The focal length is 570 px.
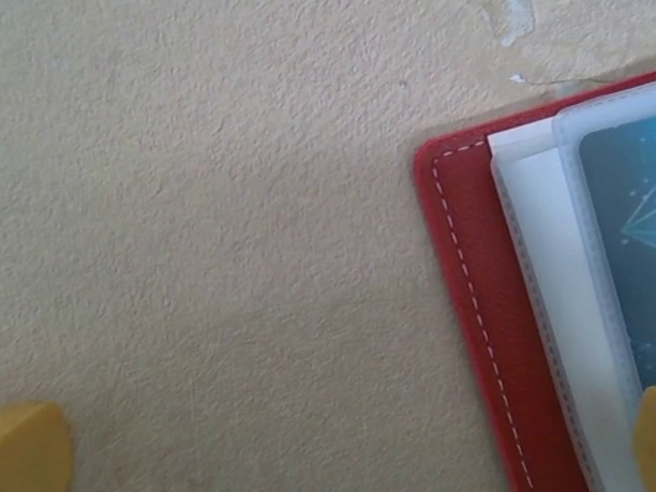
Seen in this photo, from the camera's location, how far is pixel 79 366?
9.8cm

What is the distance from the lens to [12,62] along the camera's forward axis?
0.094 meters

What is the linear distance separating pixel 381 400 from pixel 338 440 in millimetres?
10

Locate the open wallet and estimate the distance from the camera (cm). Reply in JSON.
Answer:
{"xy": [463, 300], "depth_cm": 10.0}

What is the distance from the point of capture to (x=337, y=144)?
0.098 metres

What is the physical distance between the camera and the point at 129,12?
95mm

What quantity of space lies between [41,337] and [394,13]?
8.2 cm

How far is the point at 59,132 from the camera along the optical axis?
9.5 centimetres

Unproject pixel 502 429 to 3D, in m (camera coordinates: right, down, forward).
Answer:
(0.031, 0.032, 0.101)

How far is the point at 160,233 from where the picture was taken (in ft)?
0.320

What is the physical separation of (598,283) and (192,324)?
70mm

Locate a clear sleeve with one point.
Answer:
[532, 300]

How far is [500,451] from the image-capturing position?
0.103m

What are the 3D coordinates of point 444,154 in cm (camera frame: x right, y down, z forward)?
(2.0, -1.6, 9.8)

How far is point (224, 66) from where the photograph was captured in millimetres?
96
